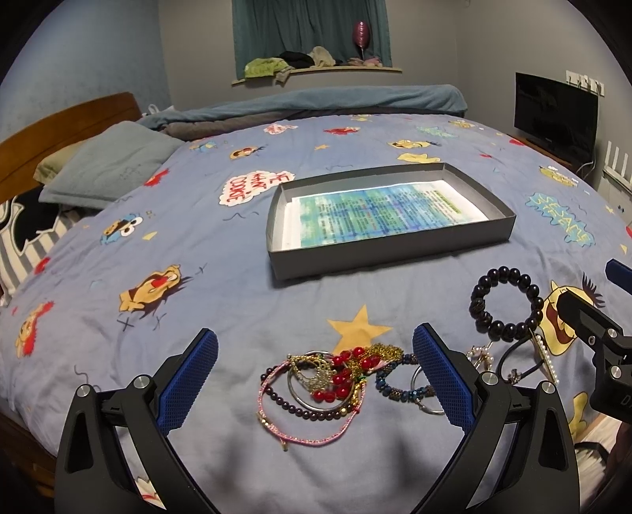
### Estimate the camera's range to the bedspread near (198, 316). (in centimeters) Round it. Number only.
21

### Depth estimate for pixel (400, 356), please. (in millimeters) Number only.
174

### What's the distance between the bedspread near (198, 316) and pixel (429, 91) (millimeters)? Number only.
1430

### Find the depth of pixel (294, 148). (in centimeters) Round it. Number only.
64

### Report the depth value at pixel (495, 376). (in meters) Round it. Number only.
0.06

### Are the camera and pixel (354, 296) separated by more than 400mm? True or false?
false

